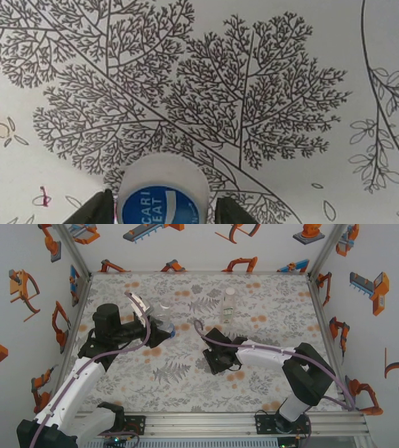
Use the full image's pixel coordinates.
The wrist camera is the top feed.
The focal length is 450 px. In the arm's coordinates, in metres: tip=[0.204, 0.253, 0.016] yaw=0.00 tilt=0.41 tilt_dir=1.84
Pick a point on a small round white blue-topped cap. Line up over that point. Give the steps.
Small round white blue-topped cap: at (160, 214)
Where the gripper would land: (163, 203)
Error right in the image: about 0.001 m
Error up in the image: about 0.004 m
Image right, in the arm's axes = (cos(yaw), sin(yaw)) = (cos(0.00), sin(0.00)) = (1.000, 0.000)
Image up, in the arm's axes = (-sin(yaw), cos(yaw)) = (0.000, 1.000)
Move = error right * image right + error up * image up = 0.001 * (1.000, 0.000) + 0.004 * (0.000, 1.000) = (0.001, 0.004) m
Goal = tip + move = (0.204, 0.253) + (0.001, 0.004) = (0.205, 0.257) m
Length of the move = sqrt(0.001^2 + 0.004^2) = 0.004 m
Already lined up (within 0.02 m)? 0.004 < 0.02, so yes
